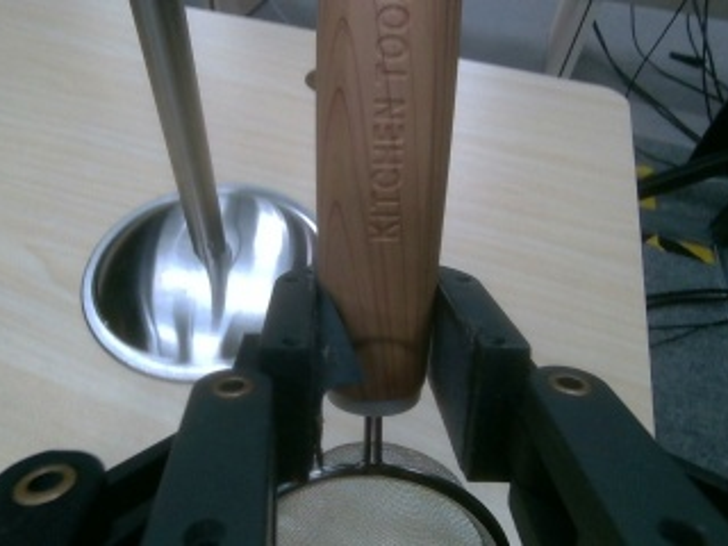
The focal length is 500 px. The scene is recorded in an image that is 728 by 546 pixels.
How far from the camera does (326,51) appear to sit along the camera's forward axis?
8.3cm

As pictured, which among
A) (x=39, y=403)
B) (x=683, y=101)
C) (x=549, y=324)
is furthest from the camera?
(x=683, y=101)

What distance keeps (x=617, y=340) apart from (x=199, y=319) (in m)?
0.228

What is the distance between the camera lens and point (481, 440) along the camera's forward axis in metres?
0.080

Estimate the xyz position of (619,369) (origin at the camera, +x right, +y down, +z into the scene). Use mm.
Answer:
(133, 51, 269)

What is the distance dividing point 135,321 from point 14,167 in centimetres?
17.5

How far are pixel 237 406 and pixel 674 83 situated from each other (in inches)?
83.82

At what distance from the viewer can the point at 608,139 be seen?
0.396 metres

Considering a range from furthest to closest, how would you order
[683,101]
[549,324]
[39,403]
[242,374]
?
[683,101] > [549,324] > [39,403] > [242,374]

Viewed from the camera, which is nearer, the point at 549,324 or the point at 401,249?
the point at 401,249

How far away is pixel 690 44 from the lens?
187.3 centimetres

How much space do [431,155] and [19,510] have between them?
0.248 ft

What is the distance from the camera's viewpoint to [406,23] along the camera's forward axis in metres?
0.079

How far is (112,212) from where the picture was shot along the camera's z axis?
310mm

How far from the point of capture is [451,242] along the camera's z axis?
31.7cm

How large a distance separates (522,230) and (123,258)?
0.814ft

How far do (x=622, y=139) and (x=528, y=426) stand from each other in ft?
1.277

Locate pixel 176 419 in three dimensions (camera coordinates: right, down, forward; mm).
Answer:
(-90, 71, 231)

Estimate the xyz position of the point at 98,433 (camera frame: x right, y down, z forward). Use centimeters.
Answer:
(-12.5, 7.6, 22.4)

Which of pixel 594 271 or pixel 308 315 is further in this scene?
pixel 594 271

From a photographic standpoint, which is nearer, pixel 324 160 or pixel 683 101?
pixel 324 160

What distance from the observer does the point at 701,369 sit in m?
1.078

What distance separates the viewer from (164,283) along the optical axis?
272mm
